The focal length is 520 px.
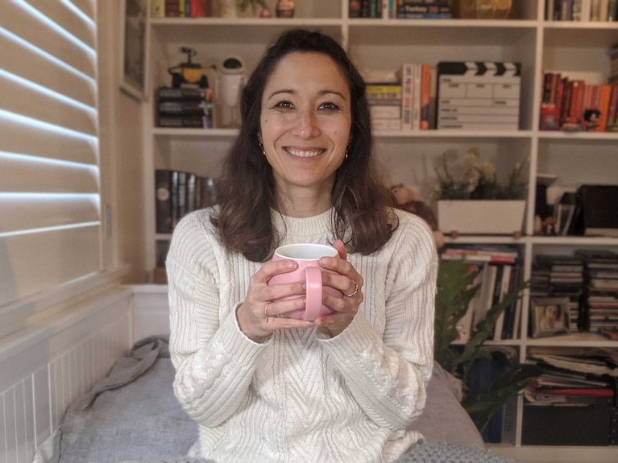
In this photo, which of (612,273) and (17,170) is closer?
(17,170)

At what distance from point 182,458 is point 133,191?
1.31 meters

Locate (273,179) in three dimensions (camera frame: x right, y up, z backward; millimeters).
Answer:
(-80, 118, -1163)

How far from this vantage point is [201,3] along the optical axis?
2.16m

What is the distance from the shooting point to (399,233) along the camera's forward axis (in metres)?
1.12

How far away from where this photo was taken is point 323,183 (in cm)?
114

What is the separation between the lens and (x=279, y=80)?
3.41 feet

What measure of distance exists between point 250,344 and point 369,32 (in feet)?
5.90

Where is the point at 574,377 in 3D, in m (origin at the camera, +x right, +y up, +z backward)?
(1.20, -0.66, -2.38)

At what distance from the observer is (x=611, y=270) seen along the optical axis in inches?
92.9

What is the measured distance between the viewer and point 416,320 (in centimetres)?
106

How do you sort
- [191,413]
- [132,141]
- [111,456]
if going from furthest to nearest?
[132,141]
[111,456]
[191,413]

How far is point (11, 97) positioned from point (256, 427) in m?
0.85

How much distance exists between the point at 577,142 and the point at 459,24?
36.3 inches

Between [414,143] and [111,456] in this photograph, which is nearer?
[111,456]

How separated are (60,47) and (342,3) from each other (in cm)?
119

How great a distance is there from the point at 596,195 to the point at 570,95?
17.6 inches

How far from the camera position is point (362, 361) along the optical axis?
91 centimetres

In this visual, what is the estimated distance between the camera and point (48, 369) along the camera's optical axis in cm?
117

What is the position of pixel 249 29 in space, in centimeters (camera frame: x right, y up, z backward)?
(-26, 87, -223)

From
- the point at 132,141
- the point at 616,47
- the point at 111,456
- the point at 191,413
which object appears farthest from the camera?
the point at 616,47

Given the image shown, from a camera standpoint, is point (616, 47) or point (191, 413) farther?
point (616, 47)

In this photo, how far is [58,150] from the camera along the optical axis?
130 centimetres
